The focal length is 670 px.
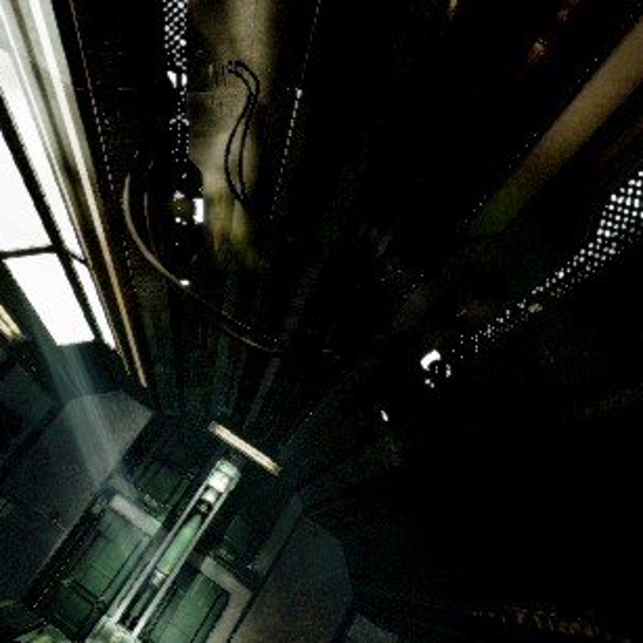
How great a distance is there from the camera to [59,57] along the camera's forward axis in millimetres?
3828

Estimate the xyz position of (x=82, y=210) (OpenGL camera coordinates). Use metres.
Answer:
(-2.18, 1.02, -5.93)

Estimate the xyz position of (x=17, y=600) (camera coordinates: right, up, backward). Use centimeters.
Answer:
(-554, -496, -1262)

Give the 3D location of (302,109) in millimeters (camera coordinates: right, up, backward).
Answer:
(-145, 1483, -4516)

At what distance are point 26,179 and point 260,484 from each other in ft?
30.7

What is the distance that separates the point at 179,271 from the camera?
7.18m

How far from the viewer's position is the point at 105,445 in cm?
1369

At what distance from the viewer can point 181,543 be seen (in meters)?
13.0

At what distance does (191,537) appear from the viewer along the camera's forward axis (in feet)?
43.0

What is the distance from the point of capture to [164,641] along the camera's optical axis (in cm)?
1288

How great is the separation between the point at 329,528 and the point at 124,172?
9874mm

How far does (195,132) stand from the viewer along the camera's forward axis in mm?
4620

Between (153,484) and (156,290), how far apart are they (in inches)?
288

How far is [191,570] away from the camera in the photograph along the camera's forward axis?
13.3 meters

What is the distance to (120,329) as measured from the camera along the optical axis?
9.25m
